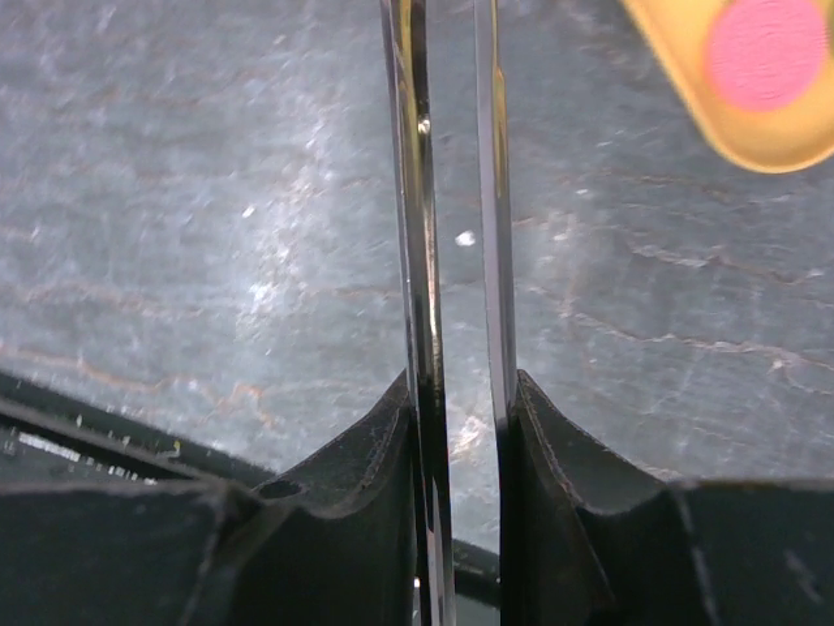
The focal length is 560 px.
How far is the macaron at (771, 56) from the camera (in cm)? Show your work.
Real size ≈ 4.6 cm
Edge pixels: (706, 56), (826, 56)
Apparent size = 826 - 706 = 120 px
Depth = focal length × real size / apparent size = 560 × 4.6 / 120 = 21.5 cm
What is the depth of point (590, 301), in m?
0.258
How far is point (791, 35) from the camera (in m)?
0.214
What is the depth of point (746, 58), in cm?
21.7
